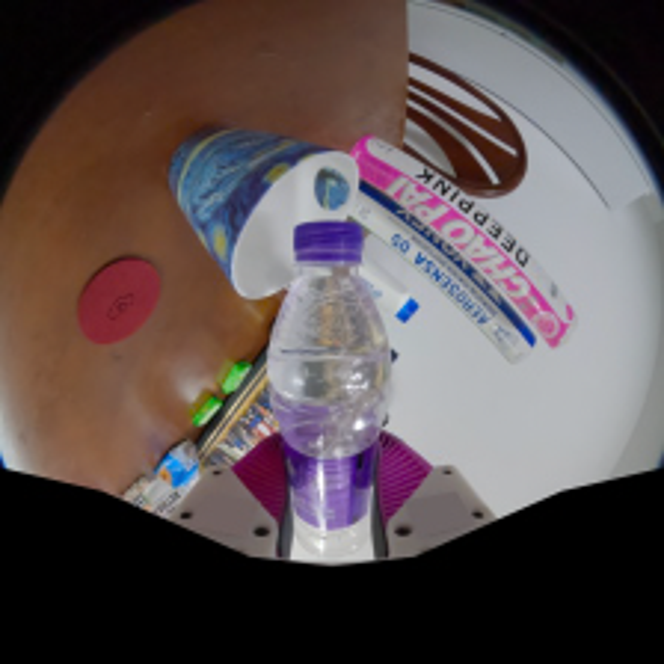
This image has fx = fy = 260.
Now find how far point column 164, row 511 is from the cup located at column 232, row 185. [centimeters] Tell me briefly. 83.6 cm or so.
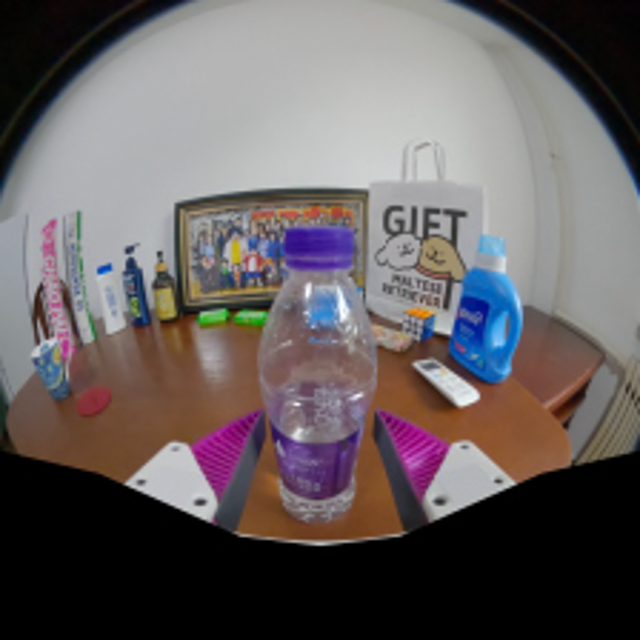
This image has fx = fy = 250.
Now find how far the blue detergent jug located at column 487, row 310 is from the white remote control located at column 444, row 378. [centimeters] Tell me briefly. 13.5 cm or so.
